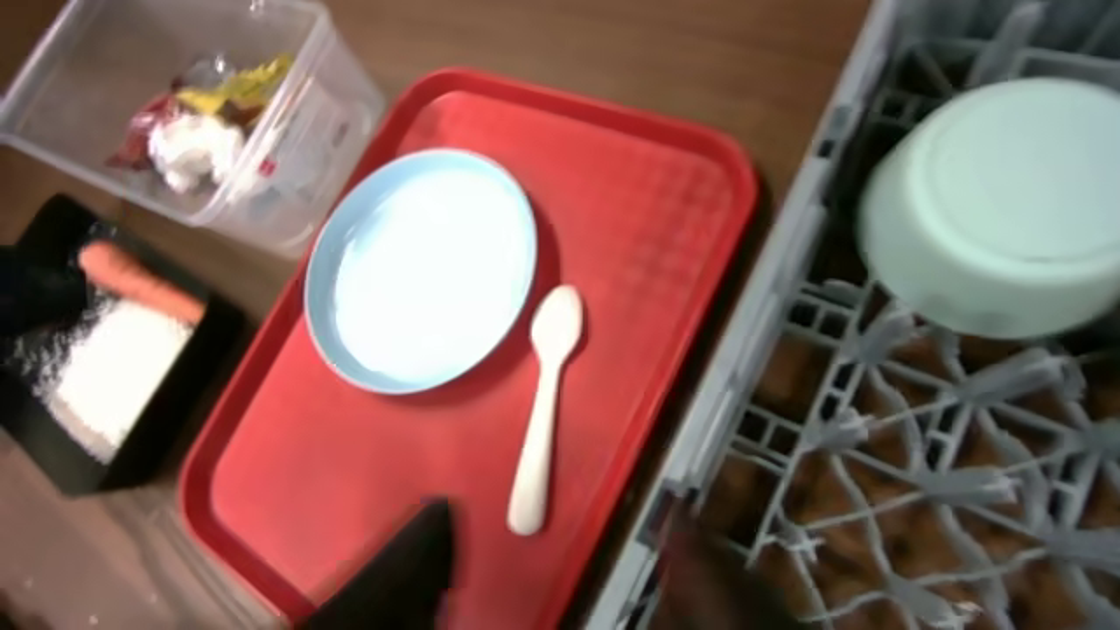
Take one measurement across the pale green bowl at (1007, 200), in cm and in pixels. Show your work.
Actual size ≈ 11.3 cm
Edge pixels: (988, 84), (988, 336)
Size in pixels = 336 − 84 = 252 px
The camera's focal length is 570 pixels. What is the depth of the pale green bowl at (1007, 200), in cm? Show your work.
Depth = focal length × actual size ÷ size in pixels = 570 × 11.3 ÷ 252 = 25.6 cm
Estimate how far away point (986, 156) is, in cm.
24.1
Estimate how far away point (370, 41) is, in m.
0.523
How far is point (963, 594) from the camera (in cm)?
26.7
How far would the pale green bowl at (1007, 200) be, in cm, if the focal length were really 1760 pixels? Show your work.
Depth = focal length × actual size ÷ size in pixels = 1760 × 11.3 ÷ 252 = 78.9 cm
